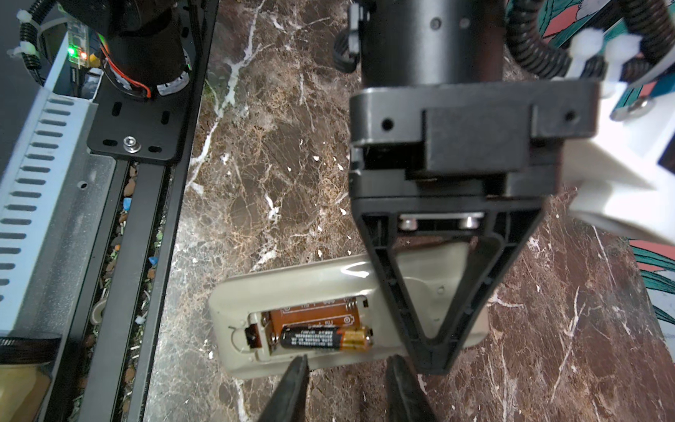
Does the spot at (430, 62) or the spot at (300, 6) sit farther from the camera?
The spot at (300, 6).
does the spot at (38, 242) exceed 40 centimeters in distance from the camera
Nope.
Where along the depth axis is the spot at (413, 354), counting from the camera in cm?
Around 10.9 centimeters.
